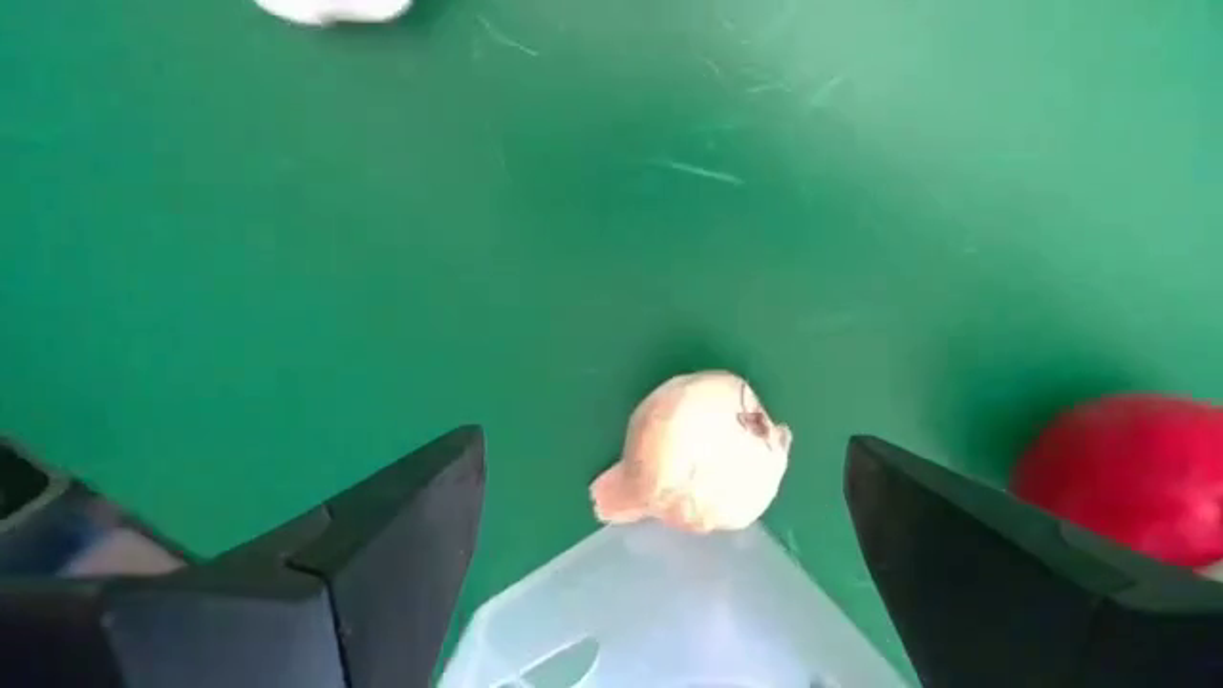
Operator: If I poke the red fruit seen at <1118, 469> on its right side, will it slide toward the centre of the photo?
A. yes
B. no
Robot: A
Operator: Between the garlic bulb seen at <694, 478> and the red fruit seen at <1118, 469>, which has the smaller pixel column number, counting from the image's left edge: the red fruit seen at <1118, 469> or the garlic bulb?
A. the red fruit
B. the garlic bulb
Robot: B
